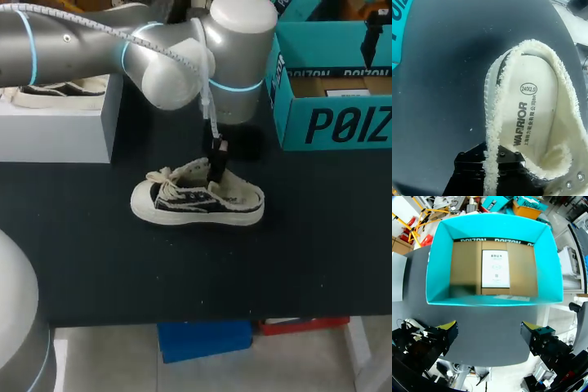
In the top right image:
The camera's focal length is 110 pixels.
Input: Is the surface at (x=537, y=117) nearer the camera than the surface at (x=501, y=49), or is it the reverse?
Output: the surface at (x=537, y=117)
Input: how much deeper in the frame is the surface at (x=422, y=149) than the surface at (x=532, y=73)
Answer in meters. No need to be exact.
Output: 0.04 metres
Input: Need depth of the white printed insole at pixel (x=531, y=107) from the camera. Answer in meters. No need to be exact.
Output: 0.12 metres
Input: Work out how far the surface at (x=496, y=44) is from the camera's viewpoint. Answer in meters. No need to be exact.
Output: 0.16 metres
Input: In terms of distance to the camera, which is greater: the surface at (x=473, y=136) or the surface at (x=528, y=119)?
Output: the surface at (x=473, y=136)
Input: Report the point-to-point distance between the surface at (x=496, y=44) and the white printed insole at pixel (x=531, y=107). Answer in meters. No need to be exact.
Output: 0.11 metres
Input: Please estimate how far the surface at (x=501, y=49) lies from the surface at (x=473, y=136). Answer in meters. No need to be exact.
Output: 0.15 metres
